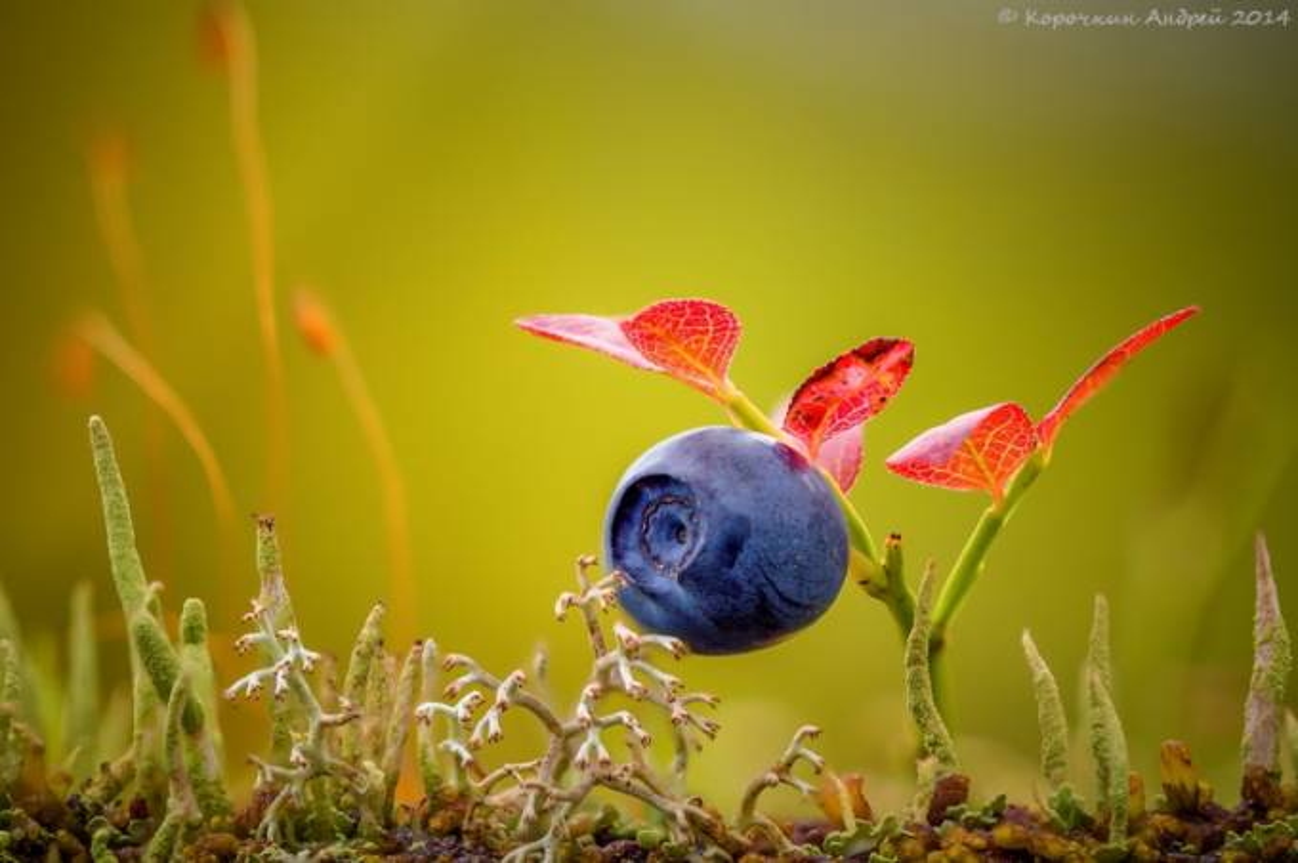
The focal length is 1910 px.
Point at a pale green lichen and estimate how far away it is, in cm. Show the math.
Pixel: (132, 608)
Opposite edges: (98, 417), (159, 802)
Apparent span = √((159 − 98)² + (802 − 417)²) = 390 px
Actual span ≈ 1.3 cm
Depth = focal length × actual span ÷ apparent span = 1910 × 1.3 ÷ 390 = 6.4 cm
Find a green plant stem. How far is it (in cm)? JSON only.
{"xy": [852, 516], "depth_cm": 6.4}
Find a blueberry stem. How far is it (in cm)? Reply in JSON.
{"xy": [980, 547], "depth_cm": 6.3}
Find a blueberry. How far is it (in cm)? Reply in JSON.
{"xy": [726, 541], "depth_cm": 6.0}
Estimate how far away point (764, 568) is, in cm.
6.0
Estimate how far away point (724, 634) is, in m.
0.061
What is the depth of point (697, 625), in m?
0.061
